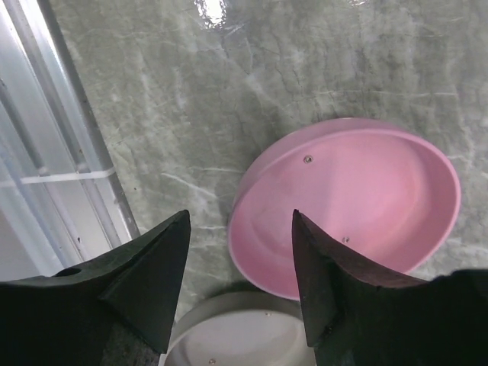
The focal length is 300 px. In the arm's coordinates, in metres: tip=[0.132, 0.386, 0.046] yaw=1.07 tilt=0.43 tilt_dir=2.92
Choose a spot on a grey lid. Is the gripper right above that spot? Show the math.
Grey lid: at (237, 335)
Where the gripper would land: (238, 218)
Gap right in the picture ≈ -0.010 m
Gap up in the picture ≈ -0.136 m
Picture right, in the arm's axes = (cos(yaw), sin(yaw)) = (cos(1.07), sin(1.07)) = (0.480, 0.877)
Picture up, in the arm's axes = (-sin(yaw), cos(yaw)) = (-0.877, 0.480)
Move = gap right · picture right + gap up · picture up = -0.010 · (0.480, 0.877) + (-0.136) · (-0.877, 0.480) = (0.114, -0.074) m
Goal = tip + move = (0.132, 0.386) + (0.114, -0.074) = (0.246, 0.312) m
Distance to move = √(0.114² + (-0.074)²) = 0.136 m
Lined up (within 0.02 m)? 0.136 ≥ 0.02, so no
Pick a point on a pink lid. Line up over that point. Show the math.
Pink lid: at (351, 198)
Where the gripper would land: (238, 218)
Gap right in the picture ≈ 0.058 m
Gap up in the picture ≈ 0.000 m
Picture right, in the arm's axes = (cos(yaw), sin(yaw)) = (cos(1.07), sin(1.07)) = (0.480, 0.877)
Picture up, in the arm's axes = (-sin(yaw), cos(yaw)) = (-0.877, 0.480)
Move = gap right · picture right + gap up · picture up = 0.058 · (0.480, 0.877) + 0.000 · (-0.877, 0.480) = (0.028, 0.051) m
Goal = tip + move = (0.132, 0.386) + (0.028, 0.051) = (0.160, 0.437) m
Distance to move = √(0.028² + 0.051²) = 0.058 m
Lined up already (within 0.02 m)? 0.058 ≥ 0.02, so no
